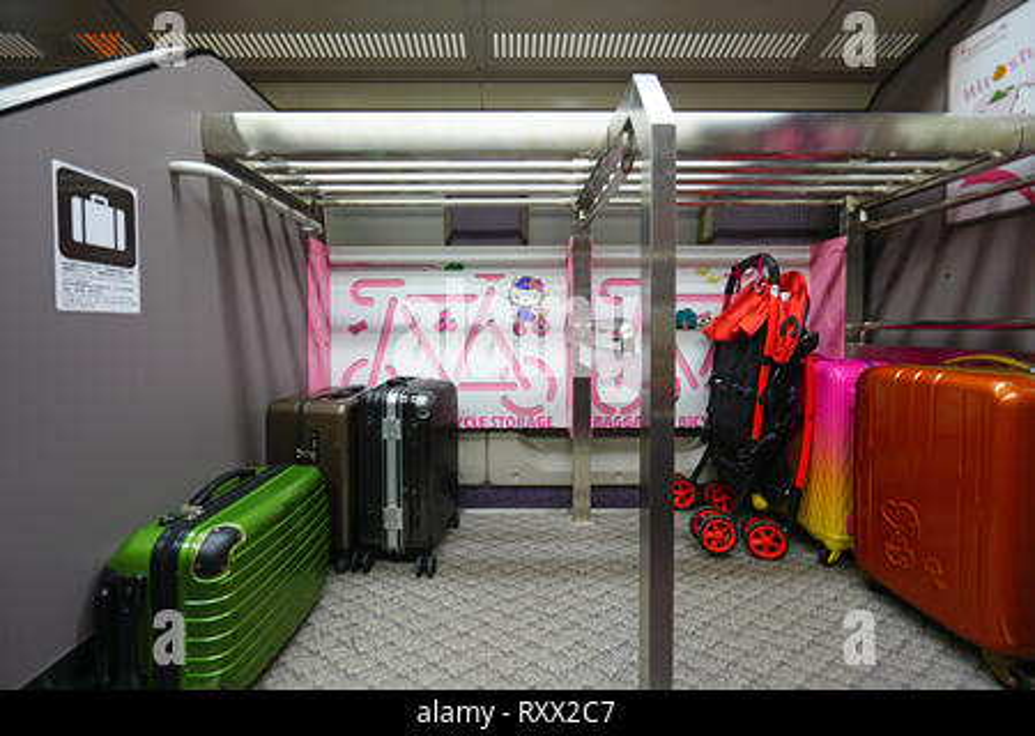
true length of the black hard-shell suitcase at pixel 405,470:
1.8 ft
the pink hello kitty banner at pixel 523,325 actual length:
6.8 ft
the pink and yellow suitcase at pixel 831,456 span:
2.1 ft
